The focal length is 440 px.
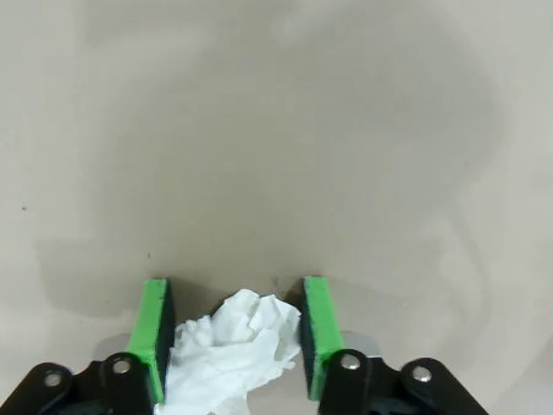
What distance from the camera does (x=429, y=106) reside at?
125 millimetres

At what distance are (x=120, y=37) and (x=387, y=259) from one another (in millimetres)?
110

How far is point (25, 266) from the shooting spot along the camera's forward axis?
14.2 cm

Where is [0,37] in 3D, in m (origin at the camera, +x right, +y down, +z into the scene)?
(-0.081, -0.050, 0.107)

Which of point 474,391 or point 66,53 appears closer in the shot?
point 66,53

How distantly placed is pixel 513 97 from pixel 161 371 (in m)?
0.133

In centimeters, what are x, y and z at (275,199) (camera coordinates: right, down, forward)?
(0.0, -0.2, 13.6)

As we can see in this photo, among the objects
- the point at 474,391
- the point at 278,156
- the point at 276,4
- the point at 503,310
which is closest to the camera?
the point at 276,4

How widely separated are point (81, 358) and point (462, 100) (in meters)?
0.171

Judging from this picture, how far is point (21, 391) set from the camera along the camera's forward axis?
0.283 ft

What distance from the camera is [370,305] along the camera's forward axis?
15.8 cm

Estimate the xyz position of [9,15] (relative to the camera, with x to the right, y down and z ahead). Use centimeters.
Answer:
(-7.7, -5.5, 10.4)

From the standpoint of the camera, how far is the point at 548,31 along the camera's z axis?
0.115 m

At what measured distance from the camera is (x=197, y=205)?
136mm

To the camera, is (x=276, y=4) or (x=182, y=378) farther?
(x=182, y=378)

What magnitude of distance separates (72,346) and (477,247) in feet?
0.527

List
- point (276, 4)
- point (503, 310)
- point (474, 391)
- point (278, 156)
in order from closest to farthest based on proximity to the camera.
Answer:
point (276, 4) < point (278, 156) < point (503, 310) < point (474, 391)

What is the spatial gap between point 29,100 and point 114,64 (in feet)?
0.097

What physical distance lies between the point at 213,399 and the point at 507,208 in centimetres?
12.0

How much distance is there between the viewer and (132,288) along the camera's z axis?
14.9 centimetres

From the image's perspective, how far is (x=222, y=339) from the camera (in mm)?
138

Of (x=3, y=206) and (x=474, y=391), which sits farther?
(x=474, y=391)

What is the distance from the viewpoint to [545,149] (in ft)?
0.439
